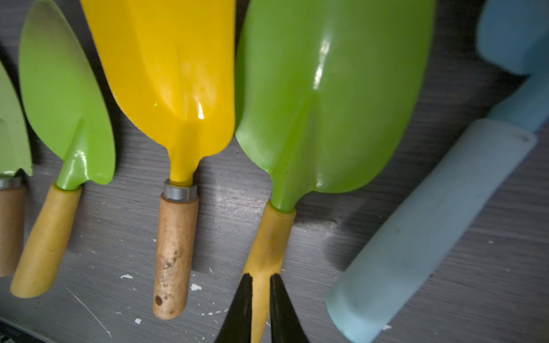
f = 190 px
Relative to the gripper's fingertips, what are the x, y and z of the wooden handle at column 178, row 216? Camera axes x right, y down, z forward; units centimetres.
Answer: (-4.8, -2.8, 1.1)
In the camera frame (x right, y down, z forward), what are the coordinates of the shovel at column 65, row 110 if the origin is placed at the point where the gripper's fingertips meet? Use centimetres.
Answer: (-12.6, -8.8, 2.6)
